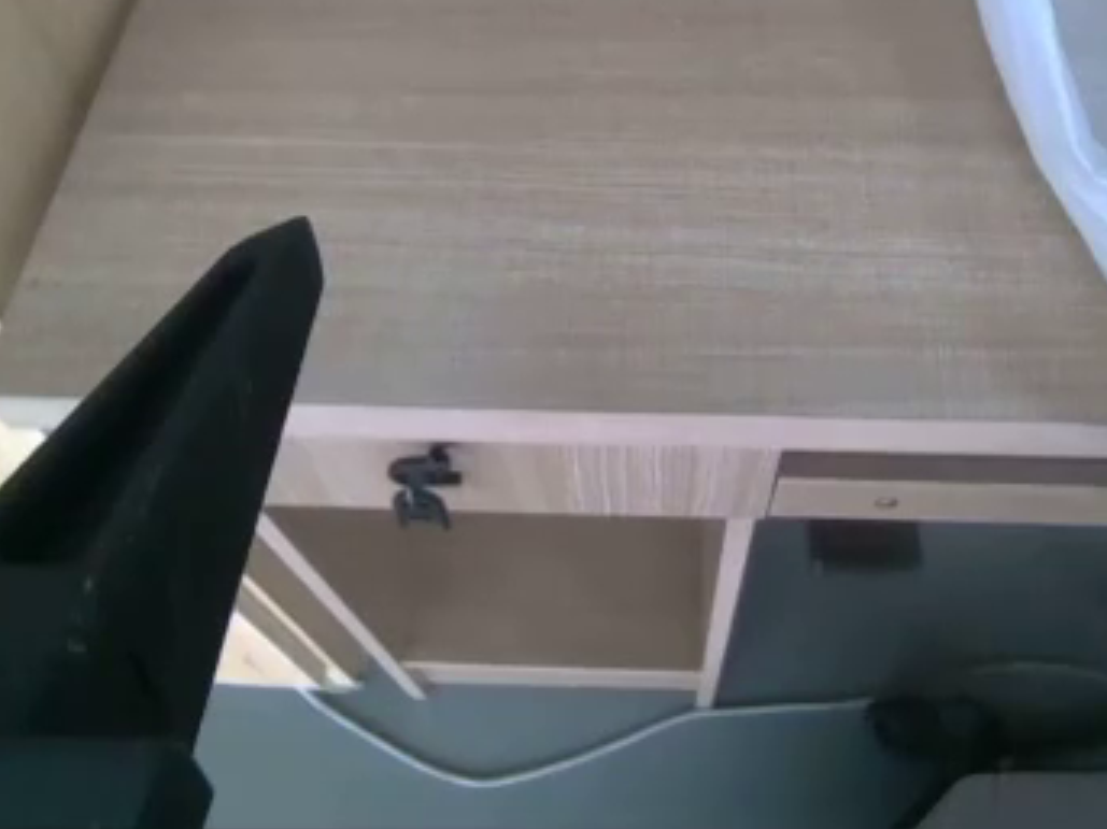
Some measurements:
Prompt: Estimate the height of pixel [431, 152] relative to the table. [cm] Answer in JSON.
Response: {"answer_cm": 0.0}

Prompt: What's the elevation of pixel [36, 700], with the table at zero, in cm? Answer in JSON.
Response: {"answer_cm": 30.1}

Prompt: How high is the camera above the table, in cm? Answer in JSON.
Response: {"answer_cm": 37.4}

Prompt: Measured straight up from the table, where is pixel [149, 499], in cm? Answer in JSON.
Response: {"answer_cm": 29.3}

